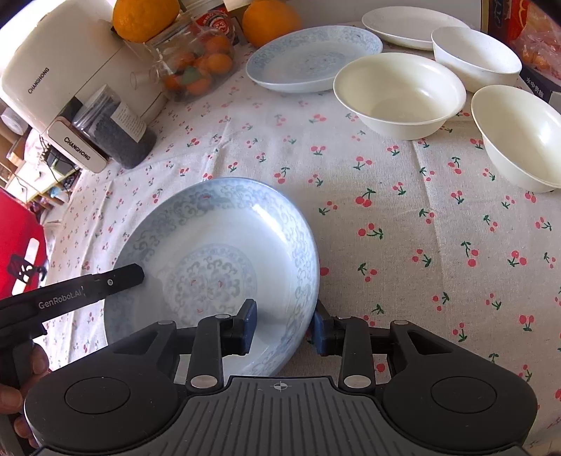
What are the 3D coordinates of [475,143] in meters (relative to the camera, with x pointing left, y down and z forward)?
(-0.177, -0.090, 0.177)

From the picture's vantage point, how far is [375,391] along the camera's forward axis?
54 mm

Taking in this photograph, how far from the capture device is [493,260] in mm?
139

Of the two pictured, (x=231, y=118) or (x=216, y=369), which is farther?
(x=231, y=118)

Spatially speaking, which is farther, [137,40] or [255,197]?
[137,40]

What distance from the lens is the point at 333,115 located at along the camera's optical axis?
24.1 centimetres

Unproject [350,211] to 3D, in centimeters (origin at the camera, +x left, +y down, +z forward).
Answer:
(-5.2, -2.3, 19.3)

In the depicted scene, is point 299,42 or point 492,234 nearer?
point 492,234

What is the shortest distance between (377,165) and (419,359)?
0.176 m

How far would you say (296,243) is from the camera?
0.153 meters

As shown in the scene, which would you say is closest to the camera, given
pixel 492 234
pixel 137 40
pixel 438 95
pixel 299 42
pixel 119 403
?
pixel 119 403

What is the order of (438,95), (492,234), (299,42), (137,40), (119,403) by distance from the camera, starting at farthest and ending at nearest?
(299,42) > (137,40) > (438,95) > (492,234) > (119,403)

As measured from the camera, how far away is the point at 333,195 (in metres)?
0.203

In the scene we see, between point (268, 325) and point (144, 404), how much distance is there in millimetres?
105

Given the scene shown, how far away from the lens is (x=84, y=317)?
0.251 m

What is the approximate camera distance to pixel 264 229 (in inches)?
6.92

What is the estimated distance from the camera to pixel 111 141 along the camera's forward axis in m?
0.286

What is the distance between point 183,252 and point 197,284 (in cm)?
3.1

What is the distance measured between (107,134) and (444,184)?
1.282ft

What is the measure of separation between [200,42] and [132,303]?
0.367m

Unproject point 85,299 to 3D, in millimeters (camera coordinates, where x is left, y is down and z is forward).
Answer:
(124, 36, 128)

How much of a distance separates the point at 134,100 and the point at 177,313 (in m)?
0.343

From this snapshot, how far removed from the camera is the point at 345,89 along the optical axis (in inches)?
7.95
